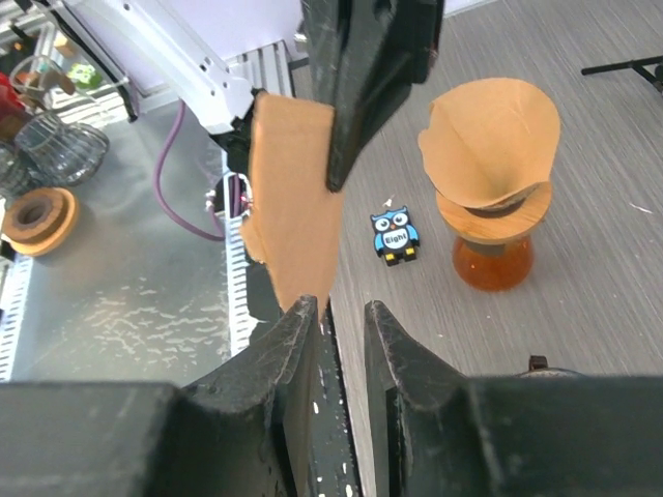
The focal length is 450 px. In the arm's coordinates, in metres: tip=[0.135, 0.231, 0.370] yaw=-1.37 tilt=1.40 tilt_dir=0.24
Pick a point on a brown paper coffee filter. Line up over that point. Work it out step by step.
Brown paper coffee filter: pixel (490, 137)
Spot straight below the gripper: (425, 442)
Error right in the picture ≈ 0.089 m
Error up in the picture ≈ 0.217 m
Picture right, in the arm's axes = (cos(yaw), sin(yaw)) = (cos(-1.37), sin(-1.37)) = (0.199, -0.980)
Picture up, in the arm's axes = (-sin(yaw), cos(yaw)) = (0.980, 0.199)
Move = error right * picture right + error up * picture up = 0.089 * (0.199, -0.980) + 0.217 * (0.980, 0.199) = (0.230, -0.044) m
Goal = tip + move = (0.135, 0.231) + (0.230, -0.044) = (0.365, 0.187) m
Distance to move = sqrt(0.230^2 + (-0.044)^2) = 0.234 m
Lined up to begin with (within 0.02 m)? 0.234 >= 0.02, so no
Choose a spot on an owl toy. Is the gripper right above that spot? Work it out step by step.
Owl toy: pixel (395, 232)
Spot straight below the gripper: (425, 442)
Error right in the picture ≈ -0.015 m
Error up in the picture ≈ 0.238 m
Picture right, in the arm's axes = (cos(yaw), sin(yaw)) = (cos(-1.37), sin(-1.37)) = (0.199, -0.980)
Picture up, in the arm's axes = (-sin(yaw), cos(yaw)) = (0.980, 0.199)
Move = error right * picture right + error up * picture up = -0.015 * (0.199, -0.980) + 0.238 * (0.980, 0.199) = (0.230, 0.062) m
Goal = tip + move = (0.135, 0.231) + (0.230, 0.062) = (0.365, 0.293) m
Distance to move = sqrt(0.230^2 + 0.062^2) = 0.238 m
Lined up (within 0.02 m)? 0.238 >= 0.02, so no
